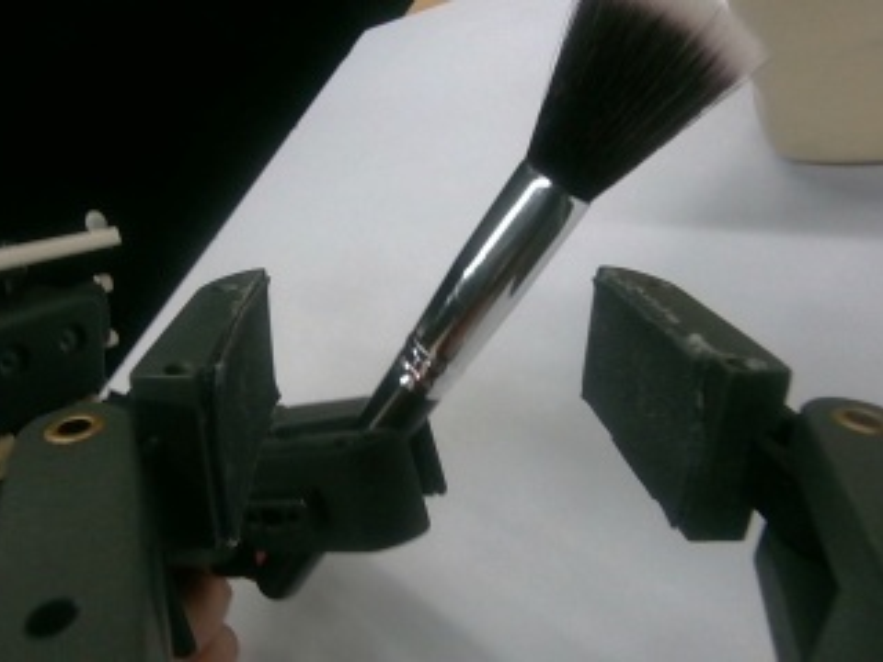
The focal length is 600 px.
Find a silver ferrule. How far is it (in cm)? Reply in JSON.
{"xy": [533, 213], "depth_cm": 9.6}
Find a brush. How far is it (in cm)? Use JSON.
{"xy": [655, 59], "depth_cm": 7.8}
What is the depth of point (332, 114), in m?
0.498
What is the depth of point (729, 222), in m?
0.225
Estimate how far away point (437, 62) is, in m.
0.440
